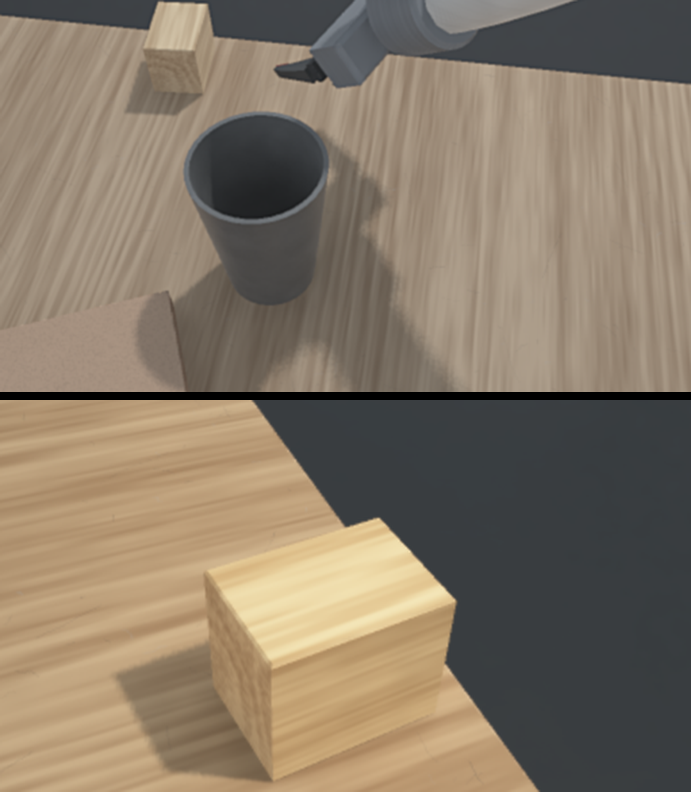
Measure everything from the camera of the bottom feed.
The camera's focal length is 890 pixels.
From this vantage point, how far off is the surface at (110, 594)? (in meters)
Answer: 0.303 m
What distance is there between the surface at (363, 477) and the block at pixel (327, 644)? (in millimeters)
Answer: 1406 mm
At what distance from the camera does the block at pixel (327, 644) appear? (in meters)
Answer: 0.224 m
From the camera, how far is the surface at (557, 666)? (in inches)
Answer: 50.7 in
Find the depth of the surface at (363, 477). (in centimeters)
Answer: 161.2 cm
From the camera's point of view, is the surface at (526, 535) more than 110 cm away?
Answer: Yep
